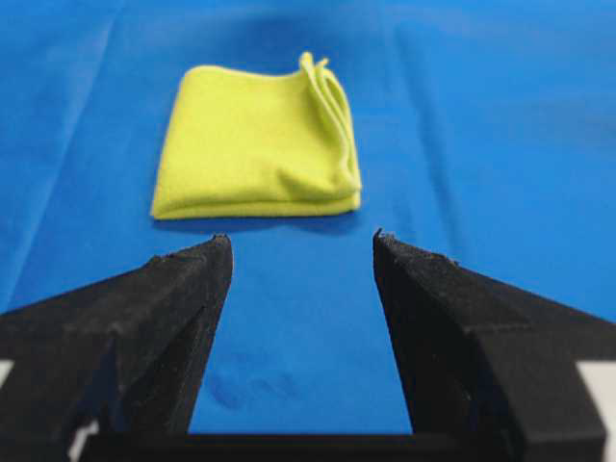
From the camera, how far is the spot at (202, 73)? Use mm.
about 501 mm
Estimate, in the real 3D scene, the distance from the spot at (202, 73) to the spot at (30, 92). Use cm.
about 16.3 cm
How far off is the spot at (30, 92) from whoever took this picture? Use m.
about 0.539 m
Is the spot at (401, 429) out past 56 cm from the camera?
no
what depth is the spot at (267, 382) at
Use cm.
about 34.0 cm
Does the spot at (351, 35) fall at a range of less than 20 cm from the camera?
no
